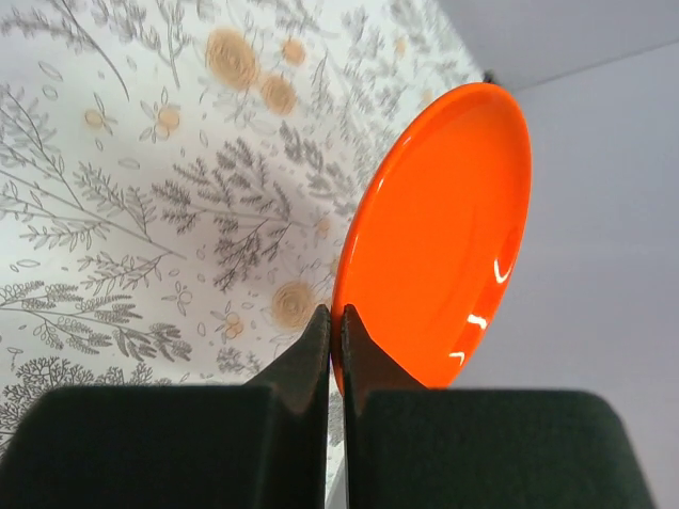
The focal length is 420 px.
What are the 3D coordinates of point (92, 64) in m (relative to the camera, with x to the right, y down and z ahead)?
(-0.138, -0.106, 0.234)

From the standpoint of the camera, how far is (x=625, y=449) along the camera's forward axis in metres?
0.031

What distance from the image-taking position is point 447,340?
9.18 inches

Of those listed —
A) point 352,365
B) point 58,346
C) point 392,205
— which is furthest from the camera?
point 58,346

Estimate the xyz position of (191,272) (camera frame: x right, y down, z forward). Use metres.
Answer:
(-0.096, 0.012, 0.271)

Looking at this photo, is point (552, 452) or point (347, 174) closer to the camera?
point (552, 452)

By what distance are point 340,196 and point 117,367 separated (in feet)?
0.678

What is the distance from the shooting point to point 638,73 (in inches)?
16.65

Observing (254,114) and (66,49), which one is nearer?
(66,49)

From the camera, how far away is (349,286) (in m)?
0.149

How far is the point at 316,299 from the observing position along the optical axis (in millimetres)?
338

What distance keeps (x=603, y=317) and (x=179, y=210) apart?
0.321m

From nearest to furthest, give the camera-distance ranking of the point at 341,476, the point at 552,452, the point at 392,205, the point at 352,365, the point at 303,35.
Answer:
the point at 552,452
the point at 341,476
the point at 352,365
the point at 392,205
the point at 303,35

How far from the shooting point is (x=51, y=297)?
22.1 centimetres

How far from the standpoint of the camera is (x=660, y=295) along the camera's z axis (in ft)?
1.001

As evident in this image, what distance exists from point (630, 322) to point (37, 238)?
15.33 inches

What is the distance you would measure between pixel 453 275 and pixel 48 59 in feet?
0.790

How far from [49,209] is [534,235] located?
384 mm

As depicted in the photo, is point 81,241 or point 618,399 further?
point 618,399

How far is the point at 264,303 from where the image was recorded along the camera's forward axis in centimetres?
30.6

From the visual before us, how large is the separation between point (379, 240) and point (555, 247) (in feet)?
0.928

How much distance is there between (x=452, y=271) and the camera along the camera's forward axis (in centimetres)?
21.5

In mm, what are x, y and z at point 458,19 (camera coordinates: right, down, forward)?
(134, -264, 471)
